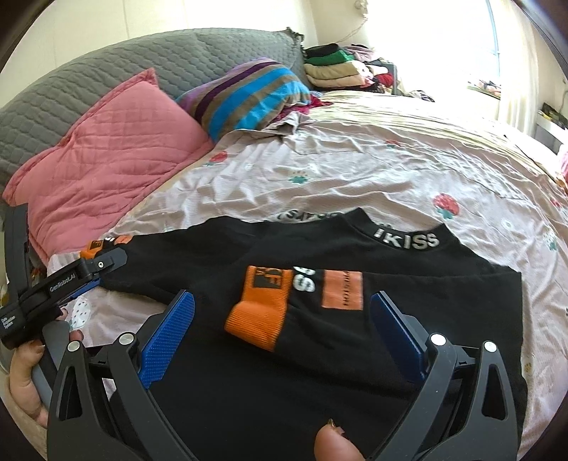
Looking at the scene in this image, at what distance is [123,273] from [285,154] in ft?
1.420

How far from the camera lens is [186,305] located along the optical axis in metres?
0.104

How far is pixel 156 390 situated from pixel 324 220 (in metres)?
0.290

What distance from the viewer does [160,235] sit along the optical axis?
33.8 centimetres

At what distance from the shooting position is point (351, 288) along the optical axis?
0.217 metres

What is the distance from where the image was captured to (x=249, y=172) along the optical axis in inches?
18.01

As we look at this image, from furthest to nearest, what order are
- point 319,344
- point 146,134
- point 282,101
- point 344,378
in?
point 282,101, point 146,134, point 319,344, point 344,378

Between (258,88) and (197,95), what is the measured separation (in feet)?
0.741

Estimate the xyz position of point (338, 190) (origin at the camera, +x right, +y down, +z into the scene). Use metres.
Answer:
(0.091, -0.069, 0.343)

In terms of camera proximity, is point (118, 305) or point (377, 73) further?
point (377, 73)

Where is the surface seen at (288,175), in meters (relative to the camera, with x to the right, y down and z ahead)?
(0.013, -0.119, 0.434)

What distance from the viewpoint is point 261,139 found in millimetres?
609

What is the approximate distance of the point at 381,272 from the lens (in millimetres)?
227

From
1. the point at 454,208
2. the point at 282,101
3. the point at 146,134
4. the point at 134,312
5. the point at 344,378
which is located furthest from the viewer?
the point at 282,101

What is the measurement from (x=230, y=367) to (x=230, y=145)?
23.10 inches

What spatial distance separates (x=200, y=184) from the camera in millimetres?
461

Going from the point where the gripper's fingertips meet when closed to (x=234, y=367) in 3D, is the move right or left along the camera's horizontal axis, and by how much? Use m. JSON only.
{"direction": "left", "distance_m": 0.044}

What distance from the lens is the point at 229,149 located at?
1.900ft

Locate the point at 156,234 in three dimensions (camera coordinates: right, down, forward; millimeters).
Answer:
(-225, 3, 343)

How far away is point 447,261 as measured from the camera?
0.215m

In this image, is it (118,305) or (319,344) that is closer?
(319,344)

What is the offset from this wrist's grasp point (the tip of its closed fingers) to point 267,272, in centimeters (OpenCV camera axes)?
(-1.7, 0.5, 10.2)

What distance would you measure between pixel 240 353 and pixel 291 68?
1689 mm

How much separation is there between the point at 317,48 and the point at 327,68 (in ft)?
0.725

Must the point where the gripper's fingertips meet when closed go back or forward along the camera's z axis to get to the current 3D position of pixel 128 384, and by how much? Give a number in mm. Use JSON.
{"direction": "back", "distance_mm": 89}

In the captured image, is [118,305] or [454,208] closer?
[118,305]

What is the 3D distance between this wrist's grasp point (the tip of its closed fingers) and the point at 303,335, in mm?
75
